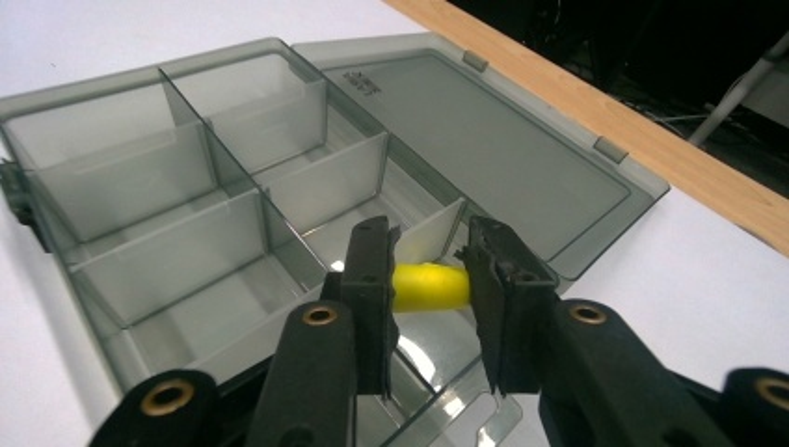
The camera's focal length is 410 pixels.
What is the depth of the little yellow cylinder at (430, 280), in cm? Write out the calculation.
Real size ≈ 1.0 cm
Edges: (429, 263), (432, 309)
Size in the image = √((432 − 429)² + (309 − 263)²) = 46 px
Depth = focal length × real size ÷ size in the image = 410 × 1.0 ÷ 46 = 8.9 cm
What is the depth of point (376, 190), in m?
0.208
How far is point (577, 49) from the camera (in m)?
1.808
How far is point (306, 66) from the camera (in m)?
0.209
